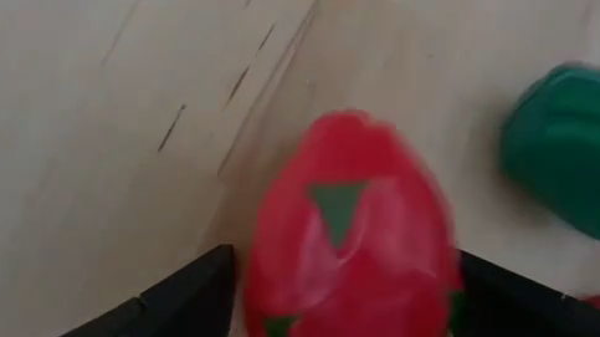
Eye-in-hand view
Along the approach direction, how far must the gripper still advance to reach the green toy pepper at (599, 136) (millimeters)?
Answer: 8 mm more.
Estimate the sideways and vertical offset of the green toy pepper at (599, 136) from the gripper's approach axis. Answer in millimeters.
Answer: Move the gripper 69 mm to the right and 35 mm up.
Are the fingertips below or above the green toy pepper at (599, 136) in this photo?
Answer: In the photo, the fingertips are below the green toy pepper at (599, 136).
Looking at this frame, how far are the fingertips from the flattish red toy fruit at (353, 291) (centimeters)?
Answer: About 2.9 cm.
